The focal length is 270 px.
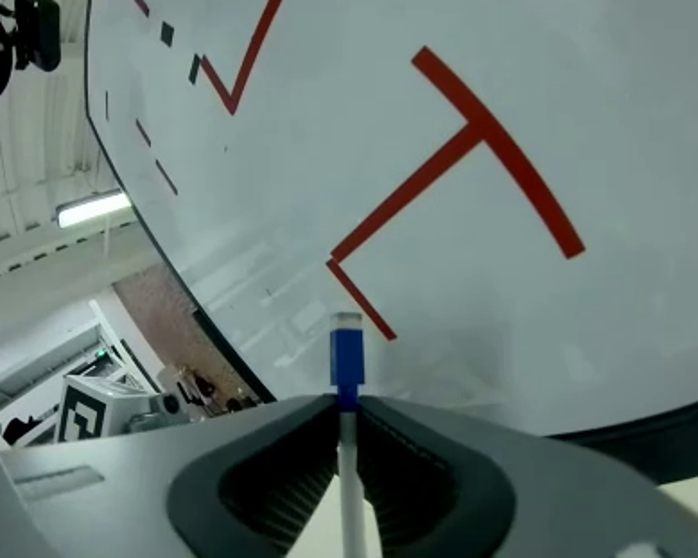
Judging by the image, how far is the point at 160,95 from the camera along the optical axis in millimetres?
229

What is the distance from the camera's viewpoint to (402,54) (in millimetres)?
104

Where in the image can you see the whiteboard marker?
(350, 469)

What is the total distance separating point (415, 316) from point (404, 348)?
3.8 cm

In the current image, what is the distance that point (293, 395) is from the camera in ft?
1.36

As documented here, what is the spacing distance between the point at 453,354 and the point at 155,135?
16.17 inches

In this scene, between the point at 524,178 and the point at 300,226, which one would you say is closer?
the point at 524,178

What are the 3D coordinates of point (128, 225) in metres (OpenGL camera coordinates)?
(-2.625, 0.601, -2.652)

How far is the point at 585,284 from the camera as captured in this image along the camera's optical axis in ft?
0.36

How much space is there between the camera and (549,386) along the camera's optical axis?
0.15 m

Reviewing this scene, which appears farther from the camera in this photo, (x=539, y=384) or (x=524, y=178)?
(x=539, y=384)

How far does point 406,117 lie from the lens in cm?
12.1

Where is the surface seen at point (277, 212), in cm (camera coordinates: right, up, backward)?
(-5.9, 5.4, -21.3)

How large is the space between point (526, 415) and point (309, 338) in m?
0.21

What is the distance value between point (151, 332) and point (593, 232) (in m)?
7.20

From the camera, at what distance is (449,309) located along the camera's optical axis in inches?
6.60

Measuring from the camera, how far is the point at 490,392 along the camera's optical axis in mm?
183

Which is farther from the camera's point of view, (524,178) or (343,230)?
(343,230)

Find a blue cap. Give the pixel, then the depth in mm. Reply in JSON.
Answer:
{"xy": [345, 350], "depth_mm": 124}
